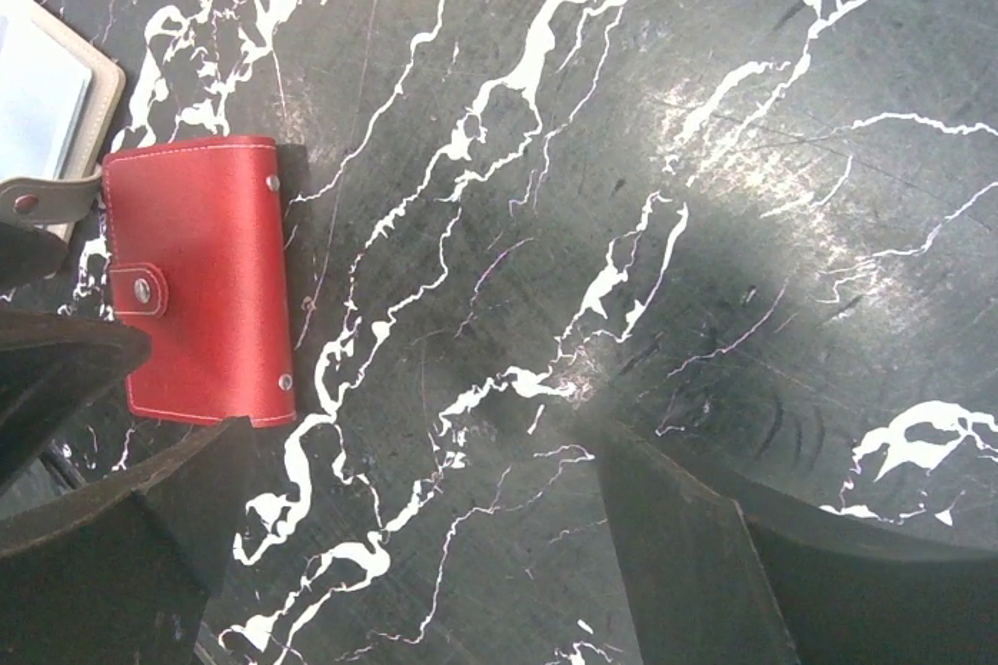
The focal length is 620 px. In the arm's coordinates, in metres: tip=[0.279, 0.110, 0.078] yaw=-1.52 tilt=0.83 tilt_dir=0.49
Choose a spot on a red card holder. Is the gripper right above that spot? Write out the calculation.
Red card holder: pixel (192, 189)
Spot straight below the gripper: (503, 381)
Offset right in the picture ≈ -0.109 m
Offset up in the picture ≈ 0.066 m
Picture right, in the arm's axes = (cos(yaw), sin(yaw)) = (cos(-1.52), sin(-1.52)) = (0.051, -0.999)
Picture up, in the arm's axes = (-sin(yaw), cos(yaw)) = (0.999, 0.051)
Move = offset right × picture right + offset up × picture up = -0.109 × (0.051, -0.999) + 0.066 × (0.999, 0.051) = (0.060, 0.112) m
Goal = tip + move = (0.279, 0.110) + (0.060, 0.112) = (0.339, 0.222) m
Distance to move = √(0.060² + 0.112²) = 0.127 m
Lined up (within 0.02 m)? 0.127 ≥ 0.02, so no
